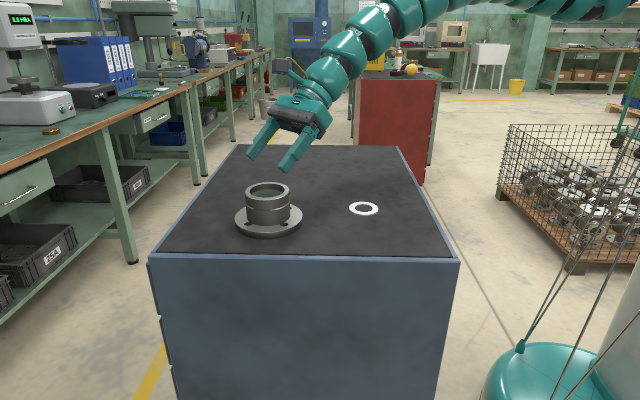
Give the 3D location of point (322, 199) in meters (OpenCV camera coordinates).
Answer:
(0.005, -0.001, 0.790)

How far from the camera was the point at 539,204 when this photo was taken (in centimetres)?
247.1

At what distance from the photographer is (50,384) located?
1375 millimetres

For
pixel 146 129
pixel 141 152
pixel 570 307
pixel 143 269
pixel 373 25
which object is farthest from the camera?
pixel 141 152

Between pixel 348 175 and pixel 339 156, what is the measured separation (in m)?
0.14

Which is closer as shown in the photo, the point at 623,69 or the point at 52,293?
the point at 52,293

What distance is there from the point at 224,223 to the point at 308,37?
669.0cm

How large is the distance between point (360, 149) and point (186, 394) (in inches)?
29.51

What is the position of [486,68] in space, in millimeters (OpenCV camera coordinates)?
(3332, -2632, 7514)

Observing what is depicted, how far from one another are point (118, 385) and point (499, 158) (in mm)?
3594

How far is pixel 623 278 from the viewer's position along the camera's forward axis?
6.432 ft

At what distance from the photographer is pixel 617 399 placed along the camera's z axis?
1064mm

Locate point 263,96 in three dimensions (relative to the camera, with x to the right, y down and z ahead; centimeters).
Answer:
(-90.7, -166.1, 602.6)

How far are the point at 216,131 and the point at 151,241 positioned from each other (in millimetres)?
2573

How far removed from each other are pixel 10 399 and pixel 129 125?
1.36 m

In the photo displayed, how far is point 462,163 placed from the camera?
356.9 centimetres

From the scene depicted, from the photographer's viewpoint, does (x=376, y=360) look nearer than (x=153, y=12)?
Yes

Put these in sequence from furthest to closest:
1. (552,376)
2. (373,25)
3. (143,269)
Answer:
(143,269)
(552,376)
(373,25)

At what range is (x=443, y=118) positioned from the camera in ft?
17.27

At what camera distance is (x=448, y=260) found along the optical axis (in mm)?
593

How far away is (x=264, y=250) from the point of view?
24.09 inches

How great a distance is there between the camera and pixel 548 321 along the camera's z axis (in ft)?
5.50
